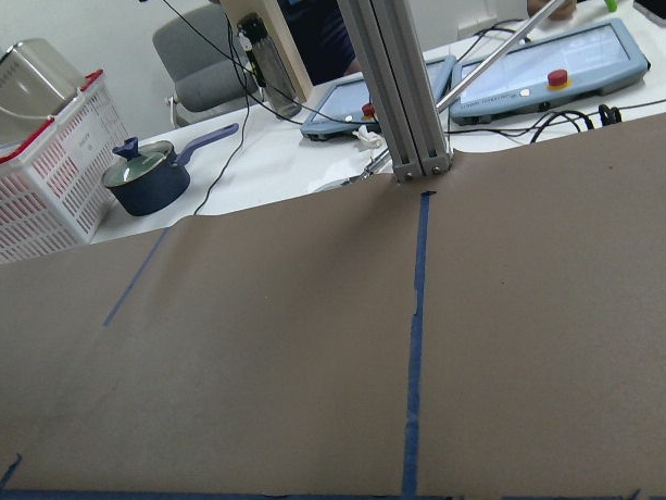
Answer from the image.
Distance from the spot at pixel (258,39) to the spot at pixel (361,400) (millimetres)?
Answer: 926 millimetres.
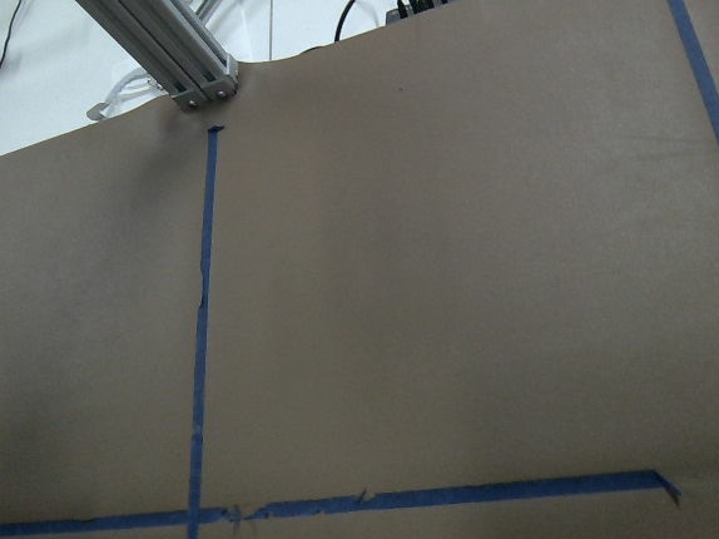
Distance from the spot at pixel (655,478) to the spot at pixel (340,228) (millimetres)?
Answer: 272 millimetres.
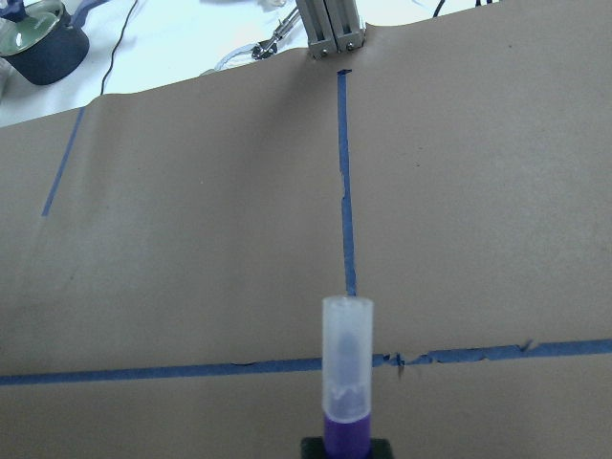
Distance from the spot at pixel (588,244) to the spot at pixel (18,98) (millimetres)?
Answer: 1070 millimetres.
